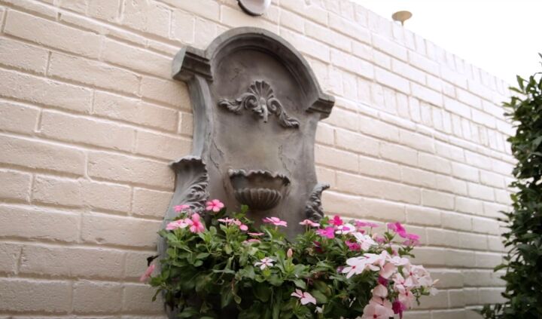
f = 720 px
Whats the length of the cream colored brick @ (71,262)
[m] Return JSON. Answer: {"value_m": 0.19}
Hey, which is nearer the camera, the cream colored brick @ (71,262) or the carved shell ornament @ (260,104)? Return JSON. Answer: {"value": "cream colored brick"}
